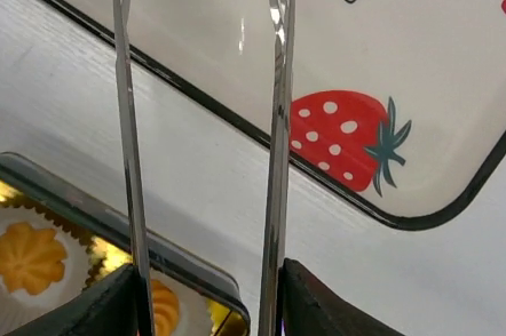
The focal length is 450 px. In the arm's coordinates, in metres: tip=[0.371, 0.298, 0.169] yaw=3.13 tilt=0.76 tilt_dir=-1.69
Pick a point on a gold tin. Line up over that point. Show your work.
Gold tin: pixel (7, 178)
Spot straight below the gripper: (197, 219)
Error right in the image ≈ -0.095 m
Error up in the image ≈ 0.029 m
Image right, in the arm's axes = (cos(yaw), sin(yaw)) = (cos(3.13), sin(3.13)) = (-1.000, 0.012)
Image up, in the arm's axes = (-sin(yaw), cos(yaw)) = (-0.012, -1.000)
Move = error right × image right + error up × image up = -0.095 × (-1.000, 0.012) + 0.029 × (-0.012, -1.000) = (0.095, -0.030) m
Goal = tip + move = (0.371, 0.298) + (0.095, -0.030) = (0.466, 0.268) m
Length of the move = √(0.095² + (-0.030)²) = 0.100 m
Lined up already (within 0.02 m)? 0.100 ≥ 0.02, so no
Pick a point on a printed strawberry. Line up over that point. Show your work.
Printed strawberry: pixel (345, 133)
Spot straight below the gripper: (197, 219)
Error right in the image ≈ 0.090 m
Error up in the image ≈ 0.052 m
Image right, in the arm's axes = (cos(yaw), sin(yaw)) = (cos(3.13), sin(3.13)) = (-1.000, 0.012)
Image up, in the arm's axes = (-sin(yaw), cos(yaw)) = (-0.012, -1.000)
Move = error right × image right + error up × image up = 0.090 × (-1.000, 0.012) + 0.052 × (-0.012, -1.000) = (-0.091, -0.051) m
Goal = tip + move = (0.371, 0.298) + (-0.091, -0.051) = (0.280, 0.247) m
Length of the move = √((-0.091)² + (-0.051)²) = 0.104 m
Lined up already (within 0.02 m)? 0.104 ≥ 0.02, so no
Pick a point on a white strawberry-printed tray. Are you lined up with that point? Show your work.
White strawberry-printed tray: pixel (436, 39)
Spot straight below the gripper: (197, 219)
Error right in the image ≈ 0.144 m
Error up in the image ≈ 0.107 m
Image right, in the arm's axes = (cos(yaw), sin(yaw)) = (cos(3.13), sin(3.13)) = (-1.000, 0.012)
Image up, in the arm's axes = (-sin(yaw), cos(yaw)) = (-0.012, -1.000)
Move = error right × image right + error up × image up = 0.144 × (-1.000, 0.012) + 0.107 × (-0.012, -1.000) = (-0.145, -0.105) m
Goal = tip + move = (0.371, 0.298) + (-0.145, -0.105) = (0.226, 0.193) m
Length of the move = √((-0.145)² + (-0.105)²) = 0.179 m
Lined up (within 0.02 m)? 0.179 ≥ 0.02, so no
